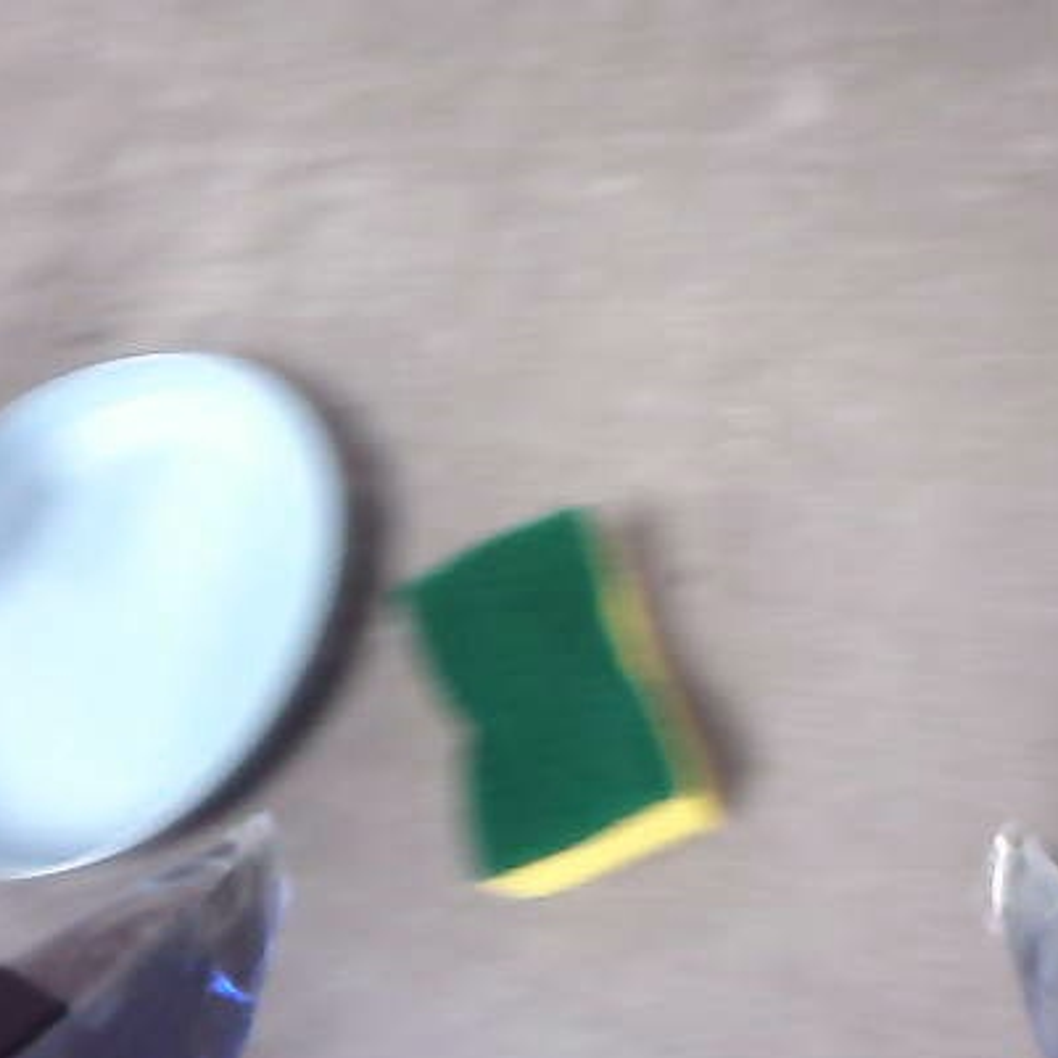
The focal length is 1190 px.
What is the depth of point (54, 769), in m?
0.420
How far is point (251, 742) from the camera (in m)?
0.405
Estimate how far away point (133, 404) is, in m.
0.465
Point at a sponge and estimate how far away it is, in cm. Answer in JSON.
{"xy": [589, 779], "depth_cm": 32.3}
